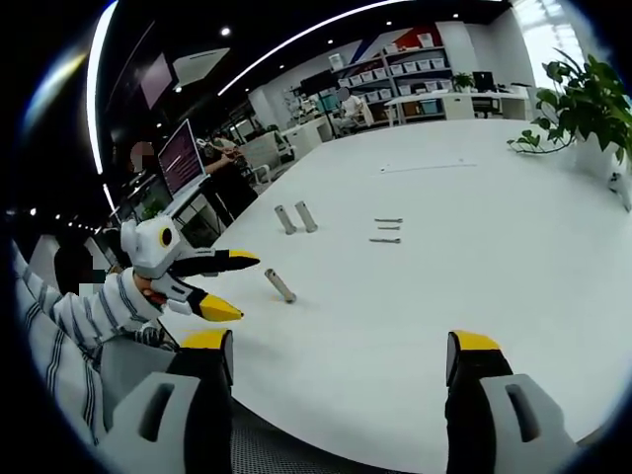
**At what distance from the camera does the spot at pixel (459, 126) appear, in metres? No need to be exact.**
0.66 metres.

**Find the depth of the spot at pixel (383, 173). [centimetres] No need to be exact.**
52 centimetres.

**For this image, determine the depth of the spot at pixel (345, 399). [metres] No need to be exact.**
0.16 metres.

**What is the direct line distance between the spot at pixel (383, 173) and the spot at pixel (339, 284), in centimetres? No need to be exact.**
36 centimetres.

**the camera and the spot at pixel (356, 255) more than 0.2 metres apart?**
Yep.

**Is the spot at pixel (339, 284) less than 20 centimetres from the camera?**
Nope.

